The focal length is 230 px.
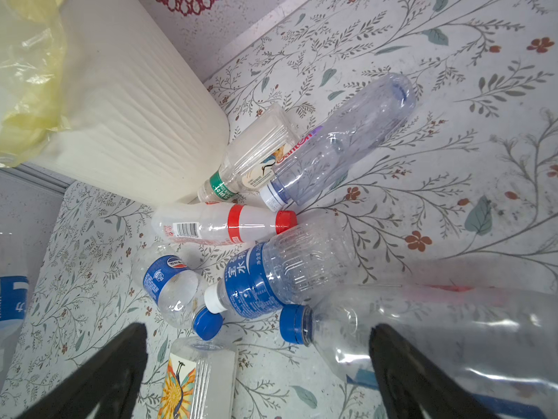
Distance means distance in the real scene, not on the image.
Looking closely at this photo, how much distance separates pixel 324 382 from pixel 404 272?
0.119m

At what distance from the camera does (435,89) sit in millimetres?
268

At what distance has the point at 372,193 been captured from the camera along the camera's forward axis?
0.259 meters

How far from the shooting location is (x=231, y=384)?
0.238 metres

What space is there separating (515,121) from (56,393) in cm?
33.7

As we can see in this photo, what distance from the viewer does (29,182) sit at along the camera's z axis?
678 millimetres

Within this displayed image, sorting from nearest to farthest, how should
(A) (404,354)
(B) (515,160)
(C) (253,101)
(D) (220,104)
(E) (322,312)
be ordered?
1. (A) (404,354)
2. (E) (322,312)
3. (B) (515,160)
4. (C) (253,101)
5. (D) (220,104)

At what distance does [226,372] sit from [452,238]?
240 mm

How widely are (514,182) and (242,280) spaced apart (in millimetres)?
245

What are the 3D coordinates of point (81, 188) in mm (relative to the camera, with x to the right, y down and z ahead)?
(-584, -57, 643)

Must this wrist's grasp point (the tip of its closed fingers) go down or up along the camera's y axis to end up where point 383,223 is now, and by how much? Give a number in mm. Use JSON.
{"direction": "up", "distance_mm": 36}

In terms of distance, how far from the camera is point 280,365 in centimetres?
24.1

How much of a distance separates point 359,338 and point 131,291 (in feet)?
1.249

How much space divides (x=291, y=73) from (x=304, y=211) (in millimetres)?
236

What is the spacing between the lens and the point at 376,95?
0.235 metres

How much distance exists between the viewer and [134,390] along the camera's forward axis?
0.272 ft

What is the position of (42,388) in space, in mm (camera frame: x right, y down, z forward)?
(-441, 310, 405)

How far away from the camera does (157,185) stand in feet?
1.089

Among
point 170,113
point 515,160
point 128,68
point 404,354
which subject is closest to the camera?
point 404,354

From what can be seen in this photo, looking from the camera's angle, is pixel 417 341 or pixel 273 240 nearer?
pixel 417 341

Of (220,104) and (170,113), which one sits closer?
(170,113)

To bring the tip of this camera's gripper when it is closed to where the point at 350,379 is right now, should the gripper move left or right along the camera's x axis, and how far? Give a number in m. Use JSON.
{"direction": "right", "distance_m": 0.057}

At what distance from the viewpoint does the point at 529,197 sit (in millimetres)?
202

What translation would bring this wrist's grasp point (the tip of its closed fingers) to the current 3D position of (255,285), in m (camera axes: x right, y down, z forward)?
(-0.014, 0.016, 0.120)

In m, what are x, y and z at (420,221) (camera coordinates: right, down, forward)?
(0.131, 0.011, 0.230)

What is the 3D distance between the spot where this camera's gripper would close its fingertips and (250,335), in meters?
0.193

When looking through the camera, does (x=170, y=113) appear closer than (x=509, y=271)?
No
